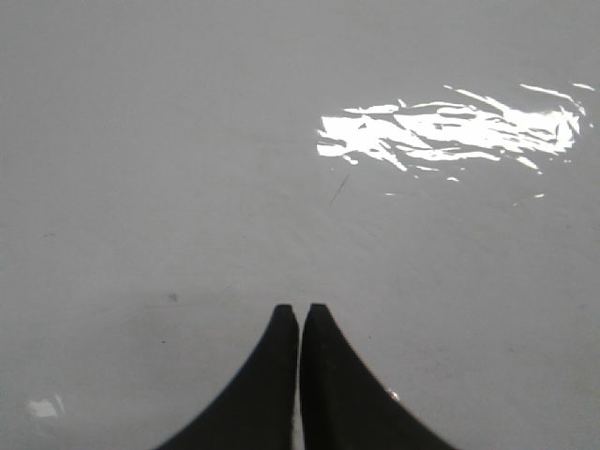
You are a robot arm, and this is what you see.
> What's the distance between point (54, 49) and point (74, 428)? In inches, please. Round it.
7in
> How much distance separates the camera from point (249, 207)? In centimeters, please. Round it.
21cm
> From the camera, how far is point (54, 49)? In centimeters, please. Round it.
24cm
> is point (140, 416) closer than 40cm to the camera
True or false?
True
